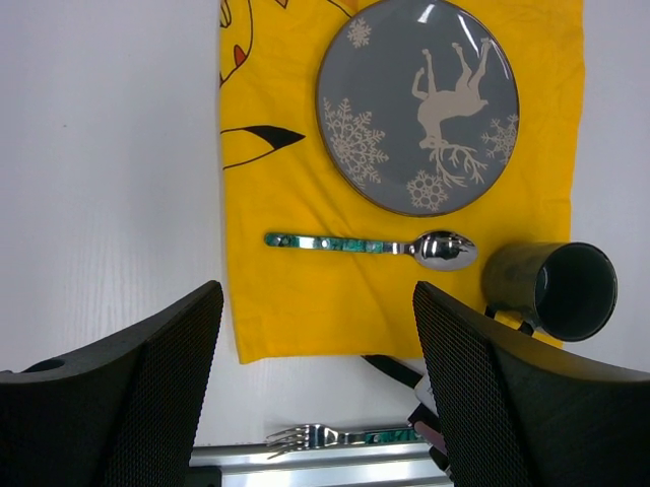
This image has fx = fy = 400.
Operator: If the image were mistakenly rotated a full 360 degrees, which side of centre would the dark cup land on, right or left?
Robot: right
Operator: If someone wants the gripper to touch the dark cup, which way, left or right, should they move it in the camera's view?
Robot: right
